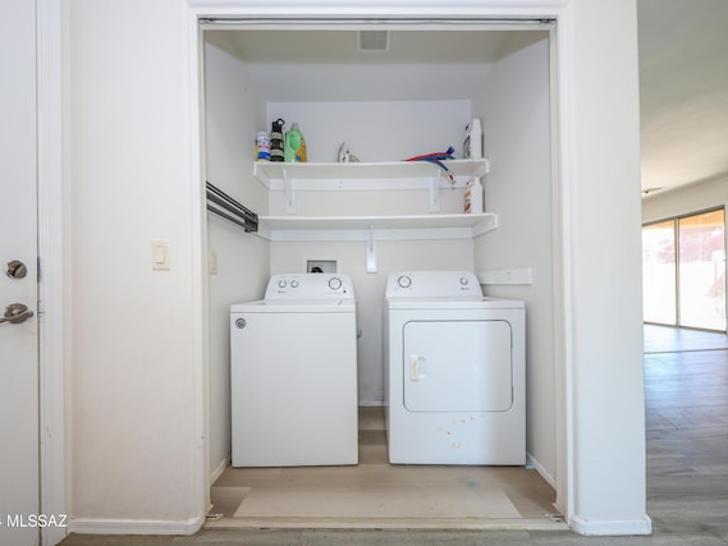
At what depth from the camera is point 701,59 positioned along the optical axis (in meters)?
2.24

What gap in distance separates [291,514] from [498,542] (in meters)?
0.78

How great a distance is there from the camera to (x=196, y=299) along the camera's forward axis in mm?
1195

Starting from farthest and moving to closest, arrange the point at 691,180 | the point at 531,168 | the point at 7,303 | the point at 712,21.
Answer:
the point at 691,180
the point at 712,21
the point at 531,168
the point at 7,303

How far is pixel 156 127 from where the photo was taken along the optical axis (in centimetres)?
119

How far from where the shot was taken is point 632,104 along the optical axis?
1155mm

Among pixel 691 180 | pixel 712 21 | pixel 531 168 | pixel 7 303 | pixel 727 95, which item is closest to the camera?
pixel 7 303

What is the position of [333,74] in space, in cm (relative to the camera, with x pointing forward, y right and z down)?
(206, -19, -126)

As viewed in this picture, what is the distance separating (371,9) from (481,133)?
3.93 feet

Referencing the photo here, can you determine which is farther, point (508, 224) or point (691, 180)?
point (691, 180)

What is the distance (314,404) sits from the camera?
160 cm

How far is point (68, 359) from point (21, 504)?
0.46 meters

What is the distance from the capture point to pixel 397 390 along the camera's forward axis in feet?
5.29

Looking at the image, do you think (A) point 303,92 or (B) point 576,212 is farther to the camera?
(A) point 303,92

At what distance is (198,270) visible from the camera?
1.20 meters

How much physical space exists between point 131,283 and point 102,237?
197mm

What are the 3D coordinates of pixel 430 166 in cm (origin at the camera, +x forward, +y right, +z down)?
(211, 43, -69)

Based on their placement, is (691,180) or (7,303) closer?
(7,303)

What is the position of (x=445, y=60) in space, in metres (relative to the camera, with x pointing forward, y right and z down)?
(1.96, 0.50, -1.28)

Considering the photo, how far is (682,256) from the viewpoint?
571 cm

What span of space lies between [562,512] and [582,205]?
1.17 metres

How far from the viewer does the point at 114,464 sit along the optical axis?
1188mm

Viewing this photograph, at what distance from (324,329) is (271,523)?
0.79m
